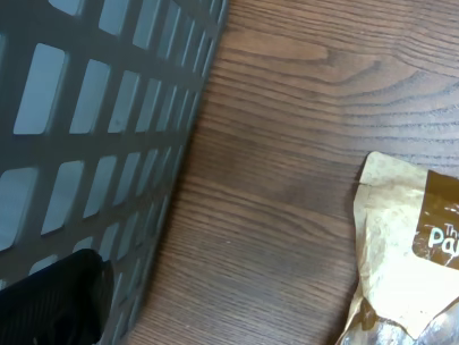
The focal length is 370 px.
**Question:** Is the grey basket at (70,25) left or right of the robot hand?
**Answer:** The grey basket at (70,25)? left.

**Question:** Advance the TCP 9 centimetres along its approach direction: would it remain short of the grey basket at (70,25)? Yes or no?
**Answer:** No

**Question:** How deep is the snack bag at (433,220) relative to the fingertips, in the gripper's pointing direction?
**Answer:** Looks like 12.2 centimetres.

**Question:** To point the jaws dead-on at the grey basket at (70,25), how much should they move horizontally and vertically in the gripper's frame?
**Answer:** You'd move 6.4 centimetres to the left and 5.5 centimetres up.

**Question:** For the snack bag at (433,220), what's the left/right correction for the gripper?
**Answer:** About 9.9 centimetres to the right, I think.

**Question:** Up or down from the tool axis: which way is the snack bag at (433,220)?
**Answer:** In the end effector's frame, the vertical direction toward the snack bag at (433,220) is down.

